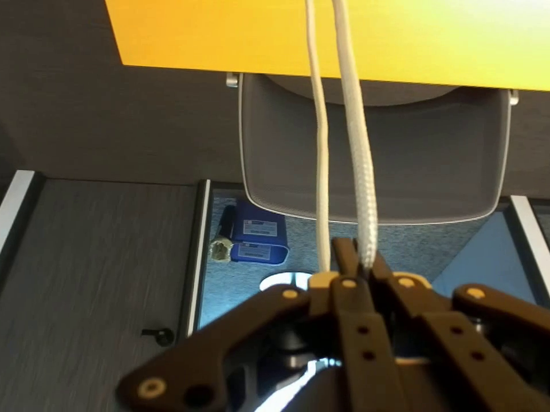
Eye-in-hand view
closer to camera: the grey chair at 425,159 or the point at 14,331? The grey chair at 425,159.
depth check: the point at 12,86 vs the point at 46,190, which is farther The point at 46,190.
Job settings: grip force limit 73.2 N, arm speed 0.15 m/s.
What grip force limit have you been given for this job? 73.2 N
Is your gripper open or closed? The gripper looks closed.
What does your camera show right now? A dark gripper with pale cords running up from it is in front of a grey chair-like seat and a bright yellow-orange surface, with a dark panel and some blue items behind.
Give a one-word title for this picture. Workspace
